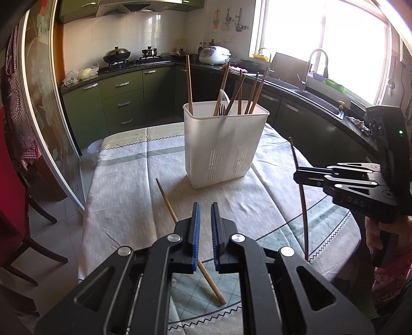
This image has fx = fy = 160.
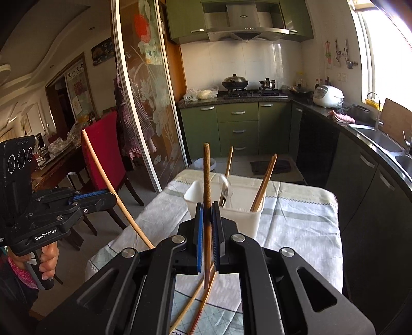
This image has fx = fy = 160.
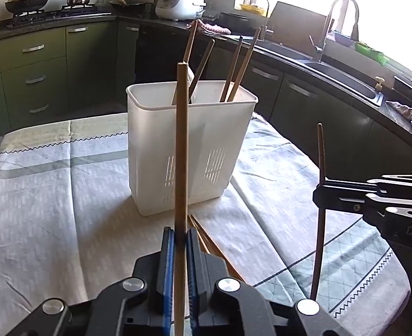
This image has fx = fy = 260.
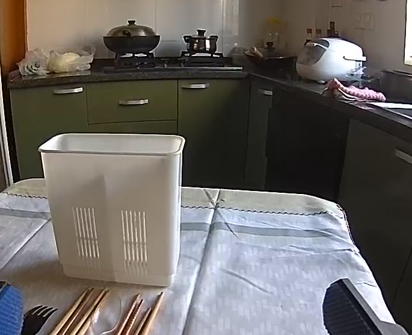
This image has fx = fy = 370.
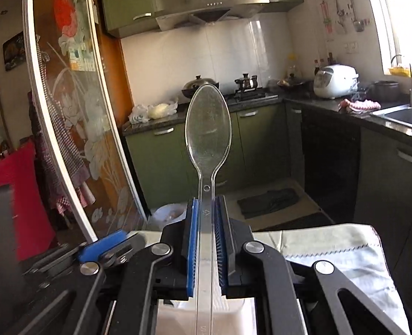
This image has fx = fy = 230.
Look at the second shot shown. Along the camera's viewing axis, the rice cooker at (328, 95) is 96 cm out.
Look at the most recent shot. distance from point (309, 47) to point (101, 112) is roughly 185 cm
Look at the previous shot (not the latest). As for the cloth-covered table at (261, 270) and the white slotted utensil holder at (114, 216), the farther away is the cloth-covered table.
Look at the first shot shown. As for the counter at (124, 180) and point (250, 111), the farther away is the counter at (124, 180).
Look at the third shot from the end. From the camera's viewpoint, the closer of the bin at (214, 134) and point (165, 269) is point (165, 269).
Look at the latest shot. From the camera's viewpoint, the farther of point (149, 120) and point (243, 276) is point (149, 120).
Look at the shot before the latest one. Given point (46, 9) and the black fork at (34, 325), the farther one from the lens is point (46, 9).
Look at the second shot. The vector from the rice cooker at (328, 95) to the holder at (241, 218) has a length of 146 cm.
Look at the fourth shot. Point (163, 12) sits 222 cm from the camera.
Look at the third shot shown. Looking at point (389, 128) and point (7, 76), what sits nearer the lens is point (389, 128).
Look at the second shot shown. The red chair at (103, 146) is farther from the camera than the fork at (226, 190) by 63 cm.
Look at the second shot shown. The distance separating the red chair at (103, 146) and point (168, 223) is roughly 83 cm.
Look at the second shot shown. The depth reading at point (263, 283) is 5 cm.
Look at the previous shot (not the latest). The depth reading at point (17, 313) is 10 cm.
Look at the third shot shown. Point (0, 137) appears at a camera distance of 116 cm.
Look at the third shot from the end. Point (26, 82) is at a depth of 127 cm.
